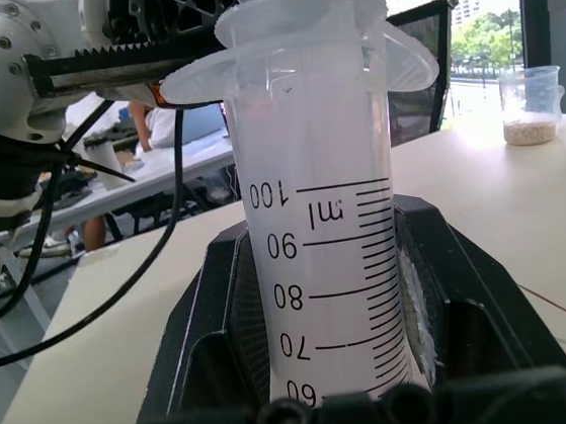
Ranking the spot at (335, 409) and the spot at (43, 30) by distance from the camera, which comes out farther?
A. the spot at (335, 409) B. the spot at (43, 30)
B. the spot at (43, 30)
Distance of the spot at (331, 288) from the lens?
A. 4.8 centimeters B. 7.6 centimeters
B. 7.6 centimeters
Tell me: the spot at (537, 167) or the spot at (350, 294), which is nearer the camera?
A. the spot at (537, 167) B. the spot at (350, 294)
B. the spot at (350, 294)
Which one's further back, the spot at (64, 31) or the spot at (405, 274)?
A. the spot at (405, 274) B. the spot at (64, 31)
B. the spot at (64, 31)
